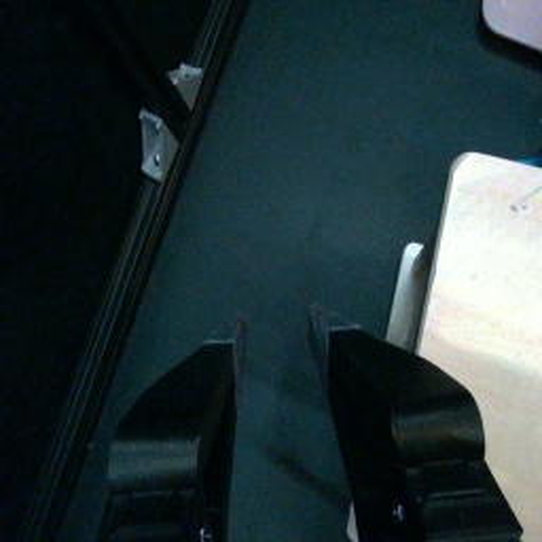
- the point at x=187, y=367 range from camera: 9.8 centimetres
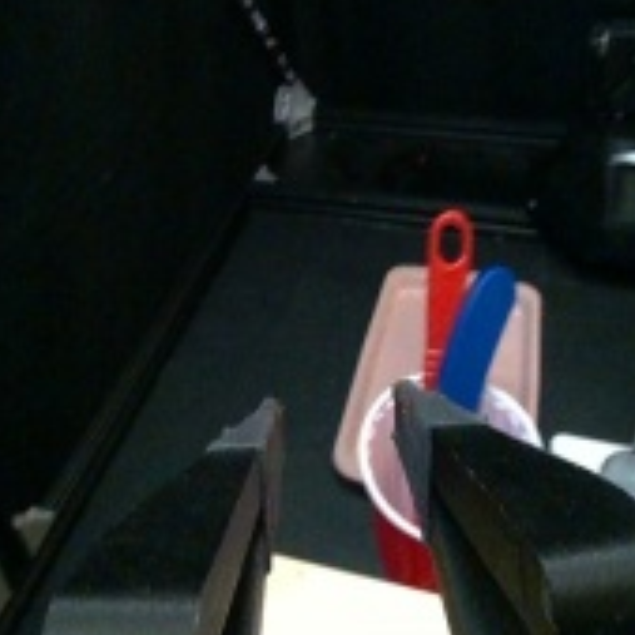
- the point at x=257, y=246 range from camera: 65.7 centimetres
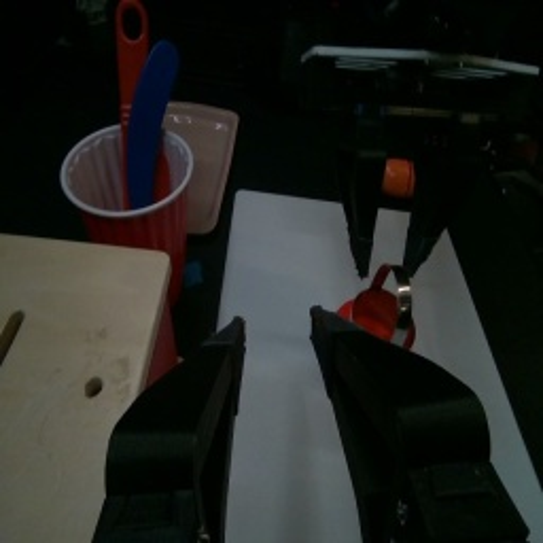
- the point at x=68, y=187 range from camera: 23.5 centimetres
